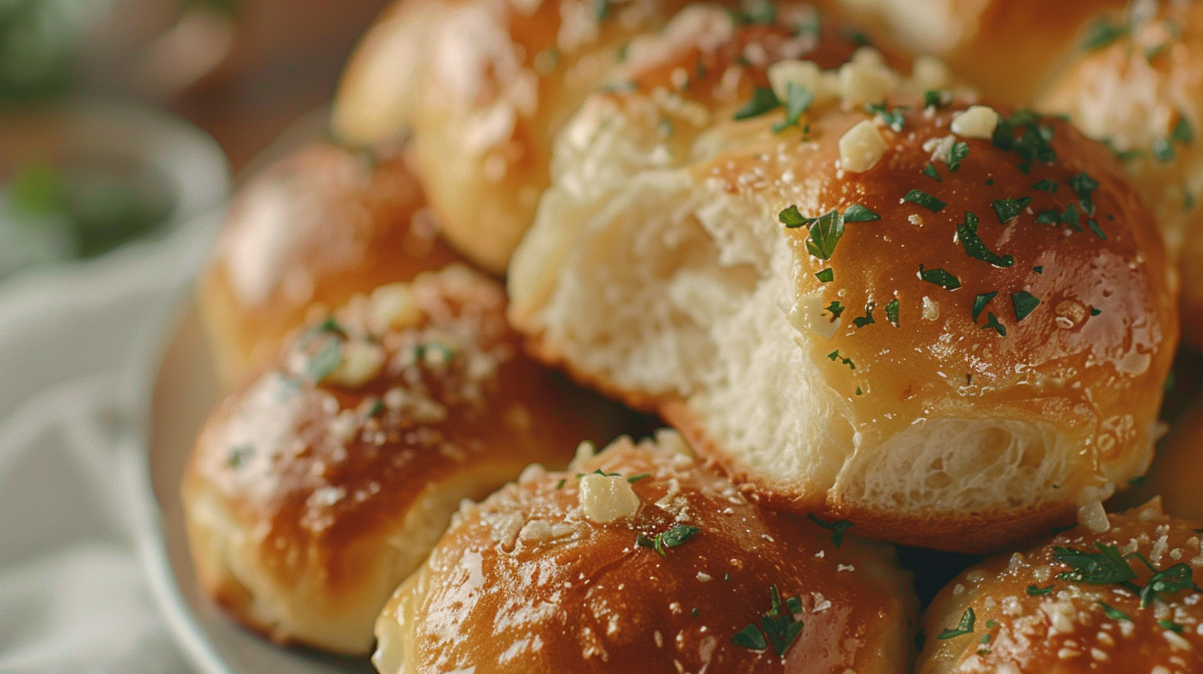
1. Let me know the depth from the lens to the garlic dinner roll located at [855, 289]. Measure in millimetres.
182 mm
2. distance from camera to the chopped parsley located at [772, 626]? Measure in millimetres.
180 mm
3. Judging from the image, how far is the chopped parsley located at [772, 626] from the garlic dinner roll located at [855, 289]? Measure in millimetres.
40 mm
